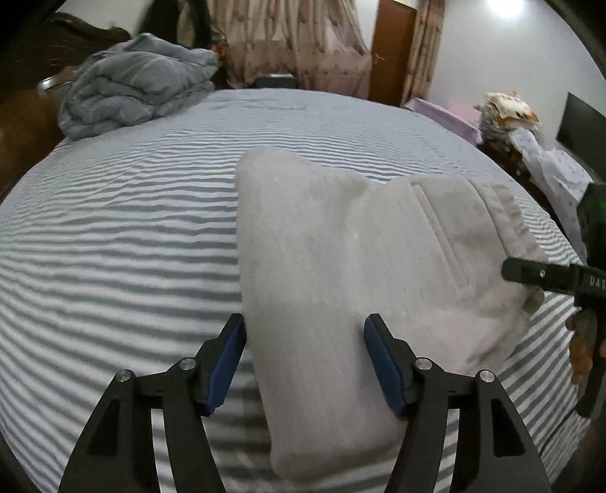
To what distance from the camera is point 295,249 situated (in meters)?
0.131

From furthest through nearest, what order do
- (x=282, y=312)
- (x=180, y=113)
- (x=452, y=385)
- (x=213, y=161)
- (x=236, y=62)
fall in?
(x=236, y=62)
(x=180, y=113)
(x=213, y=161)
(x=282, y=312)
(x=452, y=385)

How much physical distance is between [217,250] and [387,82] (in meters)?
3.668

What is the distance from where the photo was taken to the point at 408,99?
2.590m

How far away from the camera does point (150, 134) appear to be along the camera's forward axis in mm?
409

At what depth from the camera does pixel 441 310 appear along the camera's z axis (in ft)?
0.453

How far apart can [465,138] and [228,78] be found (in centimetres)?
287.9

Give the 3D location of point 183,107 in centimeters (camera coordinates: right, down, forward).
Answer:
(-41.2, -51.7, 61.0)

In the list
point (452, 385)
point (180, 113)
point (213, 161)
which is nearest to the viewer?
point (452, 385)

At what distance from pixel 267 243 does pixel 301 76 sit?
3.232 metres

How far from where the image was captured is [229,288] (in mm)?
172

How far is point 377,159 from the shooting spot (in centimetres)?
38.1

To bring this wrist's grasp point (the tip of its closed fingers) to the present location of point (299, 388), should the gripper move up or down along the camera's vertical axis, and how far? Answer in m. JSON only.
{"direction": "down", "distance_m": 0.023}

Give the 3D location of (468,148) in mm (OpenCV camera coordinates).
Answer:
(723, -467, 736)

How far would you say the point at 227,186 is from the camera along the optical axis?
0.864 ft

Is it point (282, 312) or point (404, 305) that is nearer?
point (282, 312)

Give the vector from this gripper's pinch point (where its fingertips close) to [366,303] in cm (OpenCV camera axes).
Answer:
(3.8, -0.7, 0.1)

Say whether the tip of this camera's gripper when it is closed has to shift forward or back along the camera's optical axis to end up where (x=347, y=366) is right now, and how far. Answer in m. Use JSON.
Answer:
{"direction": "back", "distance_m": 0.034}

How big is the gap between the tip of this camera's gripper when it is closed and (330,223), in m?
0.065

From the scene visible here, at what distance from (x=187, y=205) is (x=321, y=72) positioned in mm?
3189

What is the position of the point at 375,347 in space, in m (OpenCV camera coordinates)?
(0.033, 0.040, 0.094)

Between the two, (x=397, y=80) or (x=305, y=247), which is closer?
(x=305, y=247)

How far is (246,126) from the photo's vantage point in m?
0.440

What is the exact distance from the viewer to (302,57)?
7.050ft

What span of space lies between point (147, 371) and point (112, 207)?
223mm

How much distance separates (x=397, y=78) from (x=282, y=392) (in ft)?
12.613

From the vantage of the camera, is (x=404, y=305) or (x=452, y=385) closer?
(x=452, y=385)
